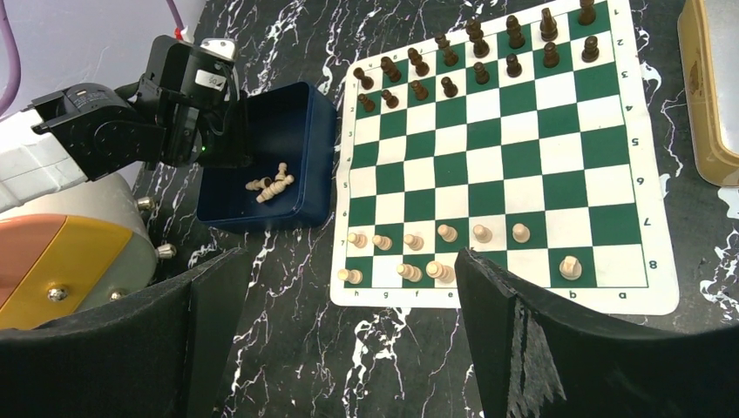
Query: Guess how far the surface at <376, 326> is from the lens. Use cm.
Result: Looking through the camera, the surface at <376, 326> is about 41.5 cm away.
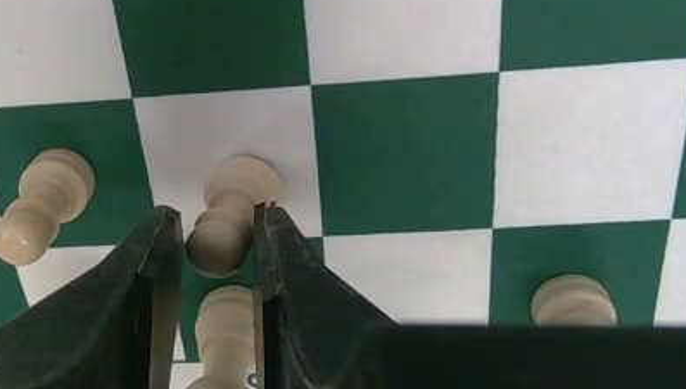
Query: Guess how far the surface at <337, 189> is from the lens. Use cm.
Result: Looking through the camera, the surface at <337, 189> is about 16.3 cm away.
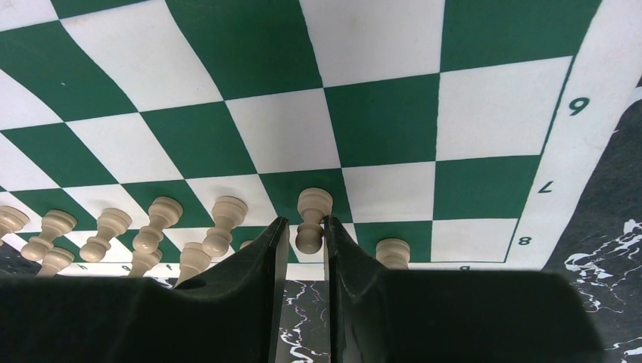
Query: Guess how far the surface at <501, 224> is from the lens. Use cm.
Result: Looking through the camera, the surface at <501, 224> is about 14.9 cm away.
